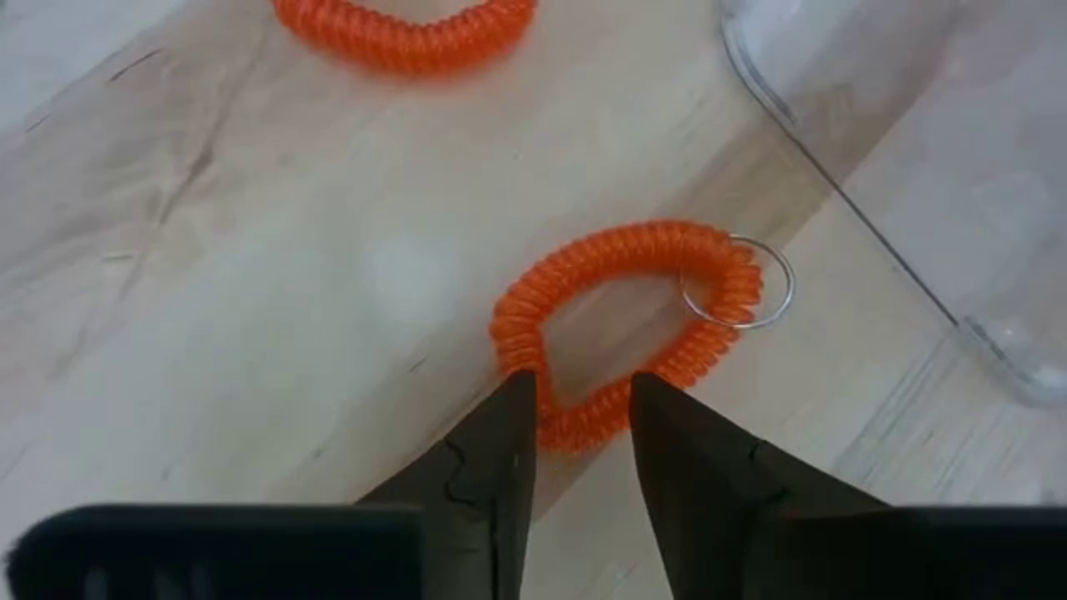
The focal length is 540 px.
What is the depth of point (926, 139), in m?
0.130
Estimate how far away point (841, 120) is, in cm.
12.6
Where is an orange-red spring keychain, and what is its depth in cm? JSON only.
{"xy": [442, 47], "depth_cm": 10.7}
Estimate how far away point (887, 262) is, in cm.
12.6
